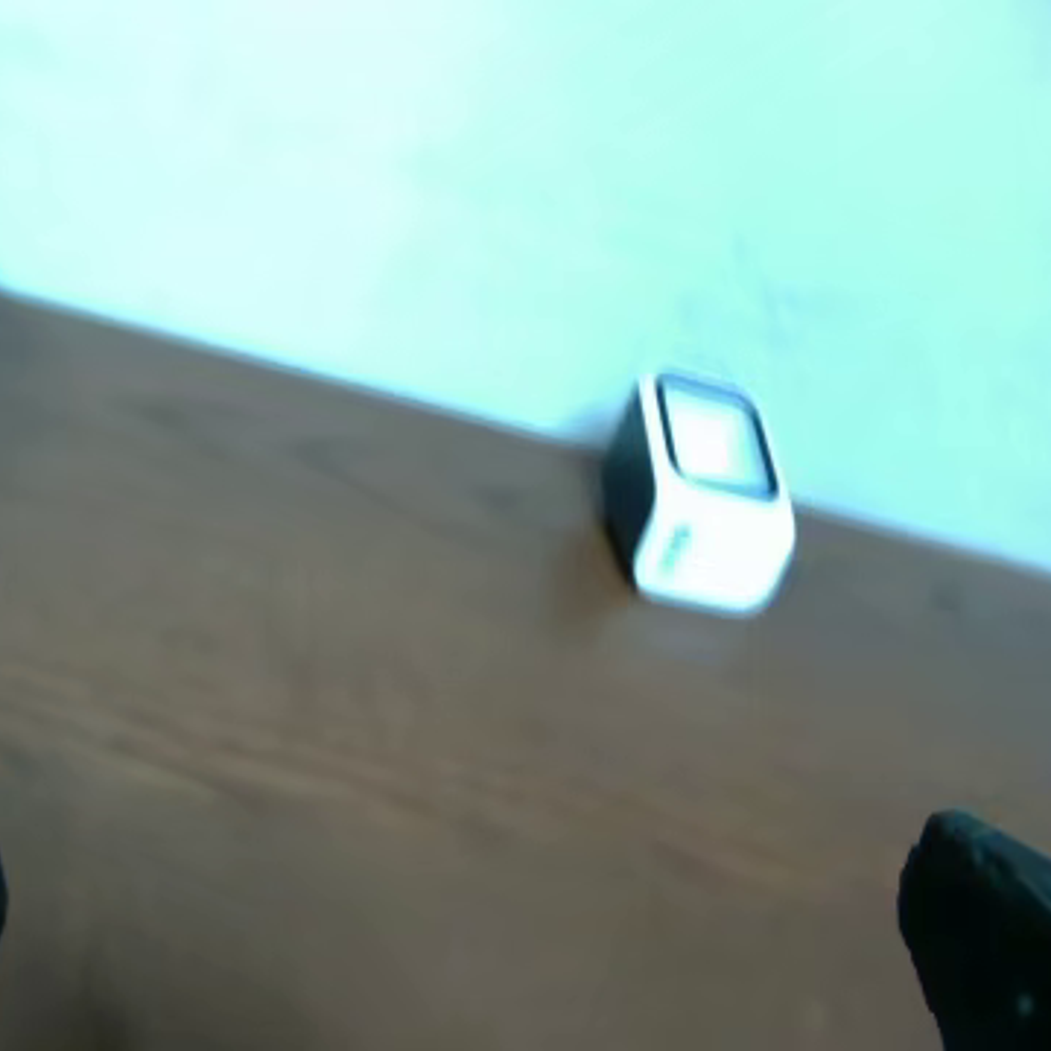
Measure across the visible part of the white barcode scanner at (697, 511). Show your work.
Real size ≈ 13.0 cm
Opposite edges: (697, 380), (697, 605)
Apparent size = 605 - 380 = 225 px
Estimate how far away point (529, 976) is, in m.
0.307
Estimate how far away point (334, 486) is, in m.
0.514
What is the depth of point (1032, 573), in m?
0.727
